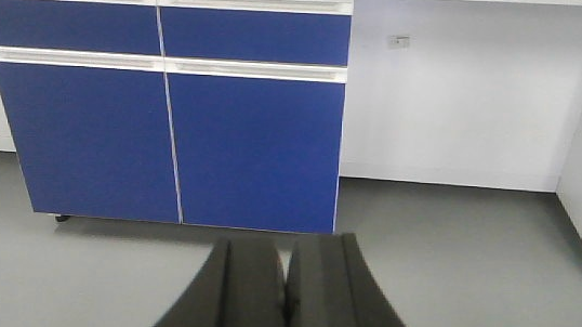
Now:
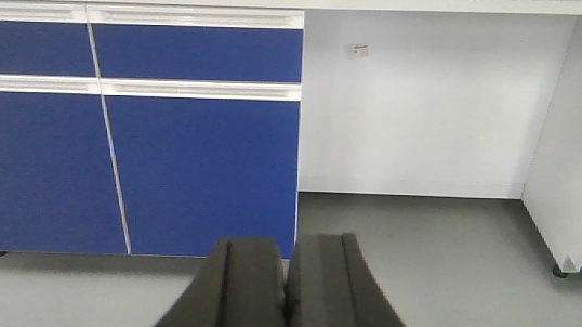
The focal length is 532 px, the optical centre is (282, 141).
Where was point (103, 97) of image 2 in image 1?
[166, 75]
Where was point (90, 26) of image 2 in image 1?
[158, 9]
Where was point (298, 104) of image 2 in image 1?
[343, 86]
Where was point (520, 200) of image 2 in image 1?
[555, 193]
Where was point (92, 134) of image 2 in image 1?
[153, 109]
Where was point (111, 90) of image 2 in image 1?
[174, 68]
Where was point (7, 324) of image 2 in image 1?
[68, 280]
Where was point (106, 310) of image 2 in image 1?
[157, 273]
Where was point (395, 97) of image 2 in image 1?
[434, 88]
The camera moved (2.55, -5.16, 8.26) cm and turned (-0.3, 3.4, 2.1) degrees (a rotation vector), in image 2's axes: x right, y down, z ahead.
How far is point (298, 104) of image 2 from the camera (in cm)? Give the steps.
Same point in image 1: (343, 86)
Lens distortion: small
With the camera's turn undone = (343, 86) rotated by (0.3, -3.4, -2.1) degrees = (309, 82)
Disparity in y = 82 − 104 = -22 px
Pixels from centre = 82 − 141 = -59 px
Depth = (focal length × move down − pixels from centre × move ahead) ÷ disparity = (532 × (-5.16) − (-59) × 8.26) ÷ (-22) = (-2745.12 − (-487.34)) ÷ (-22) = -2257.78 ÷ (-22) = 102.6 cm
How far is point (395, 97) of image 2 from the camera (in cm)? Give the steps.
Same point in image 1: (434, 88)
Lens distortion: small
With the camera's turn undone = (434, 88) rotated by (0.3, -3.4, -2.1) degrees = (398, 81)
Disparity in y = 81 − 97 = -16 px
Pixels from centre = 81 − 141 = -60 px
Depth = (focal length × move down − pixels from centre × move ahead) ÷ disparity = (532 × (-5.16) − (-60) × 8.26) ÷ (-16) = (-2745.12 − (-495.6)) ÷ (-16) = -2249.52 ÷ (-16) = 140.6 cm
